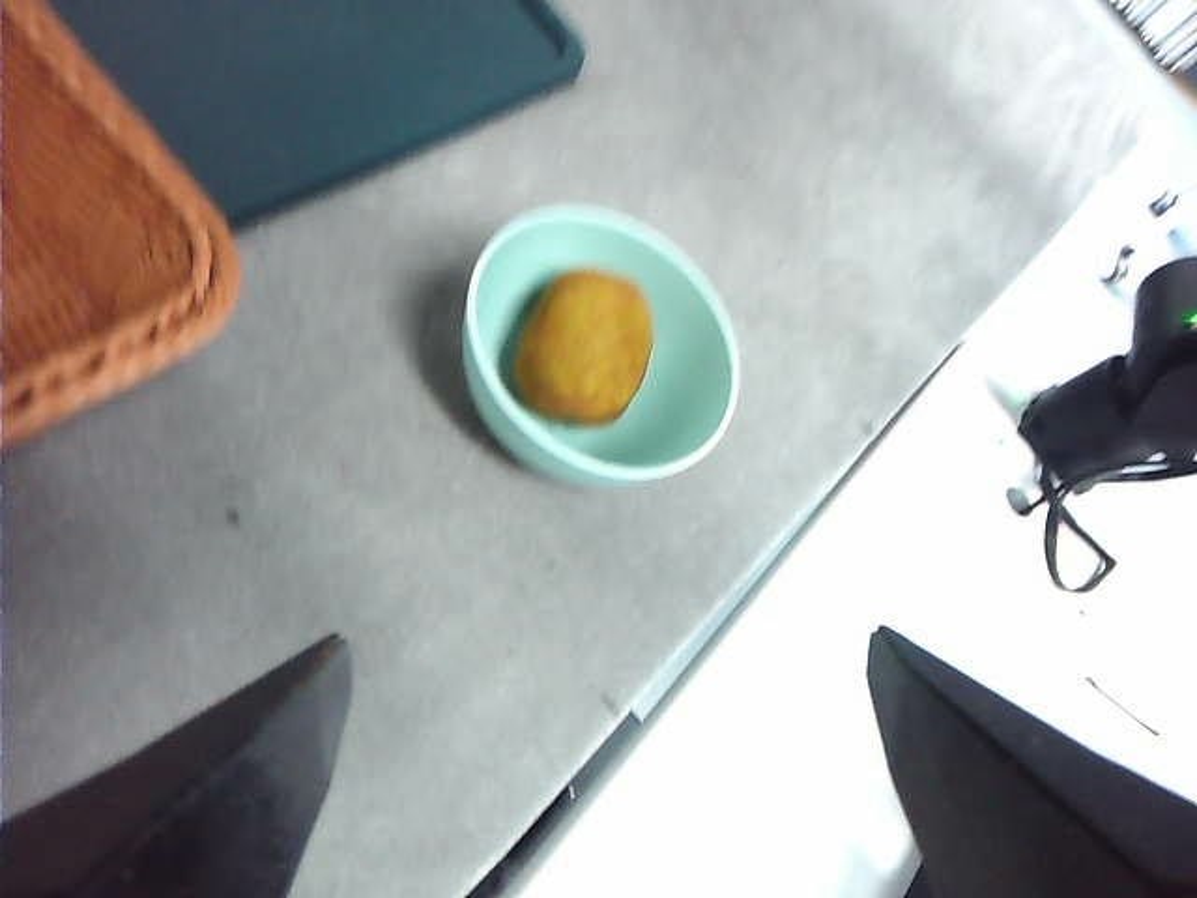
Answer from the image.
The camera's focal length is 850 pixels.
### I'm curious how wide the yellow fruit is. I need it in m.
That'd be about 0.055 metres.

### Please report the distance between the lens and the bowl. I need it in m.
Around 0.375 metres.

